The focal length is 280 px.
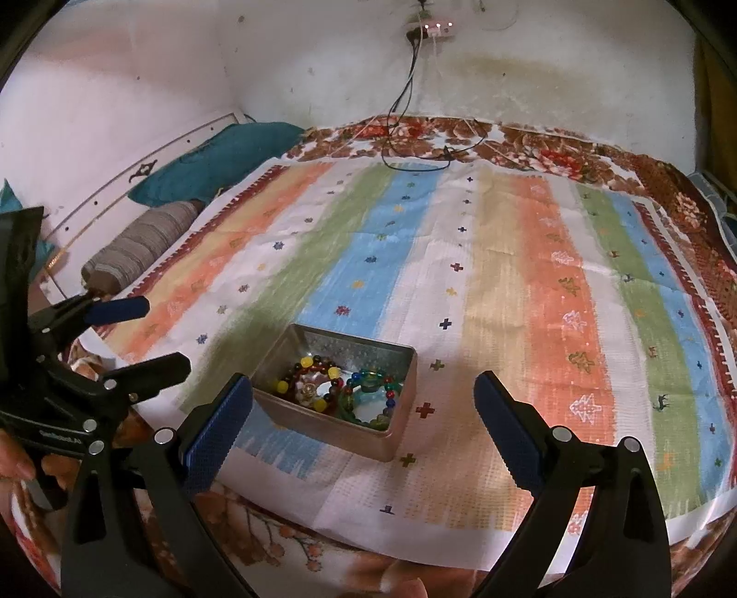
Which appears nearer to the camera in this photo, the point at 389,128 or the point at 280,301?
the point at 280,301

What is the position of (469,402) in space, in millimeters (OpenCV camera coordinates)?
(105, 105, 266)

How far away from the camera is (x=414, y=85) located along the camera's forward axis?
80.9 cm

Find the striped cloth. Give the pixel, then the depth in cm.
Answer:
(506, 284), 37.4 cm

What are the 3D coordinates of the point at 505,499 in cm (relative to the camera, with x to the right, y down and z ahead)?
(12.3, 17.7, 18.4)

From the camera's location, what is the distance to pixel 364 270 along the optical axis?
1.452ft

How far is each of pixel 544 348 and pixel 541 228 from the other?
0.945 feet

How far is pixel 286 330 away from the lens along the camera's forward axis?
0.29 meters

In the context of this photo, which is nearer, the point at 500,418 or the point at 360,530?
the point at 500,418

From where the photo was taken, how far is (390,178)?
2.237 ft

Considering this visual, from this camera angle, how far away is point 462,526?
170 millimetres

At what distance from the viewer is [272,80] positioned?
93.4 cm

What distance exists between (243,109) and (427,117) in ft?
2.96

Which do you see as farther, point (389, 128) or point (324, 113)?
point (324, 113)

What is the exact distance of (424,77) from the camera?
0.77 metres

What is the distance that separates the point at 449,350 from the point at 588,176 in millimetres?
760

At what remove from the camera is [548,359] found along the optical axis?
0.28 metres

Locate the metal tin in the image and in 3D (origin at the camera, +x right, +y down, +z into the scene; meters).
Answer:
(336,423), at (-0.024, 0.095, 0.205)

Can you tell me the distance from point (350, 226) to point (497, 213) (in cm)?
29.8
